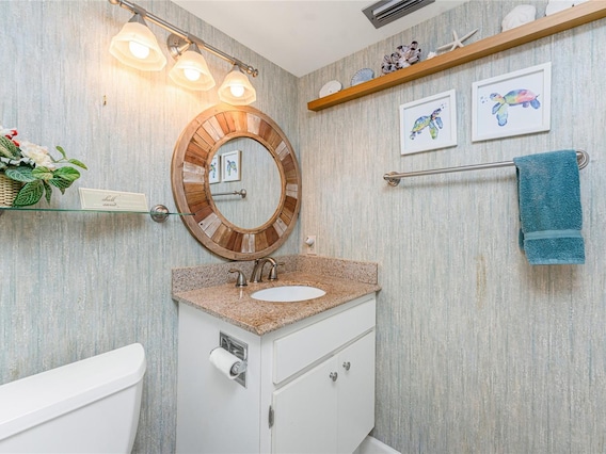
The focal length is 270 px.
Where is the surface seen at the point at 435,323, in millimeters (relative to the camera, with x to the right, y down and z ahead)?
(633, 462, 1292)

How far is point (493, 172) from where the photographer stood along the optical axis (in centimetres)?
116

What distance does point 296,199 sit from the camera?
5.86 feet

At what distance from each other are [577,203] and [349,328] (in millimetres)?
963

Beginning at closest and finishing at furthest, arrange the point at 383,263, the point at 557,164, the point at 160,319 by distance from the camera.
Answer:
the point at 557,164, the point at 160,319, the point at 383,263

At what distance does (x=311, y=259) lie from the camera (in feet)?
5.81

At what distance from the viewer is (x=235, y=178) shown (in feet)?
4.81

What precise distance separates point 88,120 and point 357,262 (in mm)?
1392

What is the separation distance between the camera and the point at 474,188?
120 centimetres

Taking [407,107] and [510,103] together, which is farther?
[407,107]

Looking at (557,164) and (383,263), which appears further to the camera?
(383,263)

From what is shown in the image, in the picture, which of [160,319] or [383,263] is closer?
[160,319]

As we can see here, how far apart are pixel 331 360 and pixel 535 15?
1598 mm

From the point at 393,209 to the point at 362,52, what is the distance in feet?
3.08

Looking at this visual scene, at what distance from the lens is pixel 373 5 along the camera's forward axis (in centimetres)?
125

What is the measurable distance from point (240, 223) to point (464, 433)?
1.45 m

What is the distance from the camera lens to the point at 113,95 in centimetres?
106

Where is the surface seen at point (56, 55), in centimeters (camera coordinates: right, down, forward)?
(-88, -61, 94)

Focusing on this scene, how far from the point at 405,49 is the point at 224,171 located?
110 cm

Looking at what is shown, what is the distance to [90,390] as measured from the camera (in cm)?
78

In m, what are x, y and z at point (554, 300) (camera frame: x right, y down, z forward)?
(0.96, 0.28, 1.04)

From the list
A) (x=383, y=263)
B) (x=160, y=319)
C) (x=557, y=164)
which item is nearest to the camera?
(x=557, y=164)

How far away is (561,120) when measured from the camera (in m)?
1.03
